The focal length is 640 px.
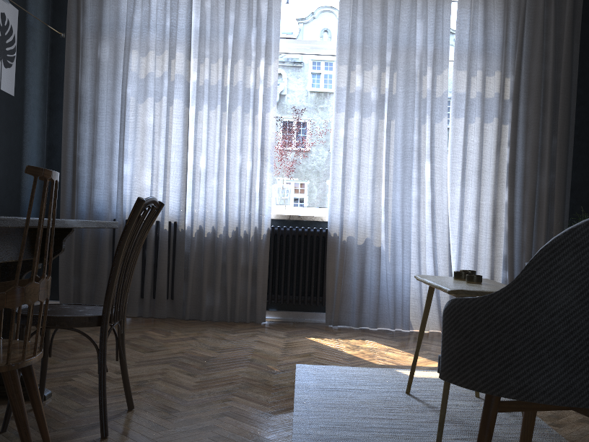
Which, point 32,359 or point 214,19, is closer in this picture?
point 32,359

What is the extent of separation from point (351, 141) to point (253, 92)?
83 centimetres

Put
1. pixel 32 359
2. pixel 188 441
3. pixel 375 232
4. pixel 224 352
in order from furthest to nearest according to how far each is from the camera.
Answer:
pixel 375 232 → pixel 224 352 → pixel 188 441 → pixel 32 359

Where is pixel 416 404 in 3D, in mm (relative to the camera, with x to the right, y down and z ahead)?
(520, 780, 2681)

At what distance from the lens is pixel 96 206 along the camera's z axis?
4917mm

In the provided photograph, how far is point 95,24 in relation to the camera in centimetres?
489

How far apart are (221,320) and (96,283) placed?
39.0 inches

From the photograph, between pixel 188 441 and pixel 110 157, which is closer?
pixel 188 441

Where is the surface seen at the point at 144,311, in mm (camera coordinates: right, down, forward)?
(-1137, 689, 4856)

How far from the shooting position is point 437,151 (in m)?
4.80

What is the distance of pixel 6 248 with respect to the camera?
2271 mm

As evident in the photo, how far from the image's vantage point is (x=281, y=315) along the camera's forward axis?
16.5 feet

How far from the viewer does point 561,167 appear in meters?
4.80

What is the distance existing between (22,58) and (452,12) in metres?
3.32

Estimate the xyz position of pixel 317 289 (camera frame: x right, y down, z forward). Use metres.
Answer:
(0.17, 0.53, 4.87)

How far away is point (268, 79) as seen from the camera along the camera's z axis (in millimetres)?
4843

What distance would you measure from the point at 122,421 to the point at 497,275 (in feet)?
10.8

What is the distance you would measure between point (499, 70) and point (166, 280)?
298cm

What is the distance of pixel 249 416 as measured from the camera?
7.98ft

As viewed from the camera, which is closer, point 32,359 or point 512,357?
point 512,357

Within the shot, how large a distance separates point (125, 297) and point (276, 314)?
107 inches

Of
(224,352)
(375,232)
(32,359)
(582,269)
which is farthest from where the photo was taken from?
(375,232)

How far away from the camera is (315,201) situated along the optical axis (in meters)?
5.25
